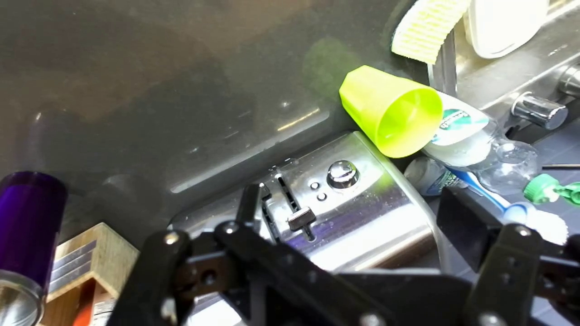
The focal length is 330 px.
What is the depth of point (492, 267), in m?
0.09
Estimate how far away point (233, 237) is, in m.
0.11
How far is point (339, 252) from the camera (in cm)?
34.1
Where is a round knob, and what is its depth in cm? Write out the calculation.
Pixel: (342, 174)
Edges: (327, 174), (359, 174)
Apparent size = 359 - 327 = 32 px
Real size: about 3.6 cm
Distance = focal length * real size / apparent size = 330 * 3.6 / 32 = 37.1 cm
